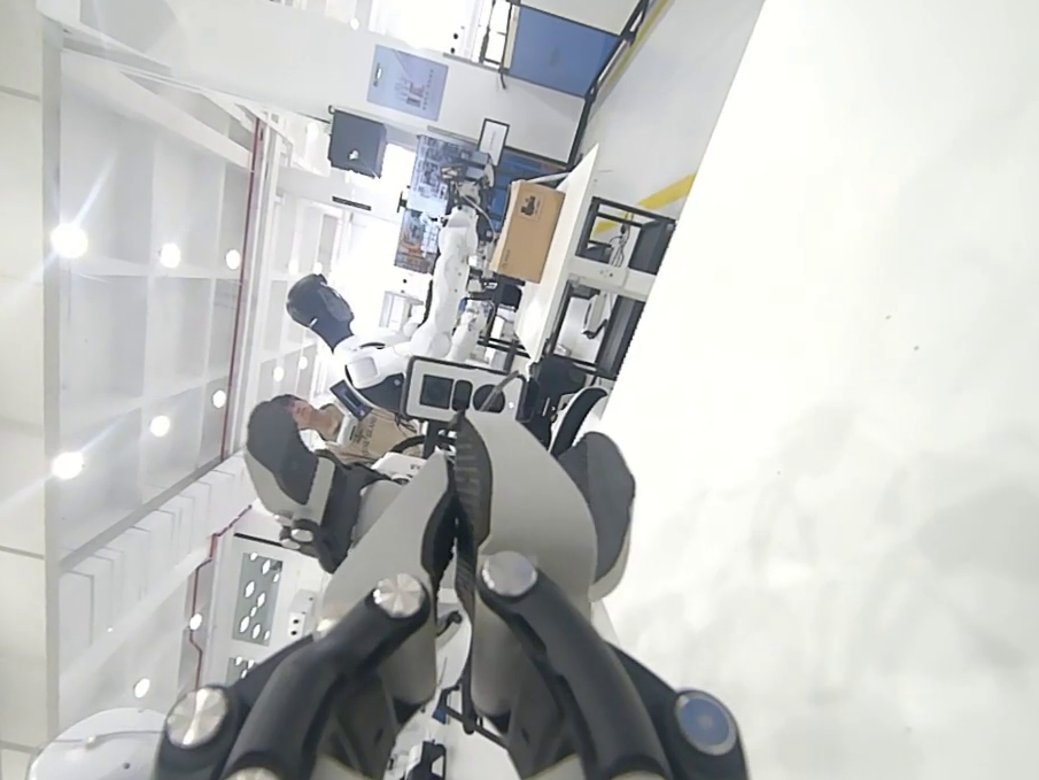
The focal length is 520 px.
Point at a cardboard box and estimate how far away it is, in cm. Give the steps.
Position in the image: (520, 253)
Edge pixels: (514, 276), (540, 185)
Apparent size = sqrt((540 - 514)^2 + (276 - 185)^2) = 95 px
Actual size ≈ 29.8 cm
Distance = focal length * actual size / apparent size = 520 * 29.8 / 95 = 163.1 cm
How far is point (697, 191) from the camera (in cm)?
49.4
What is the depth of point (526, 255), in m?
1.715
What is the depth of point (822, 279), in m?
0.297
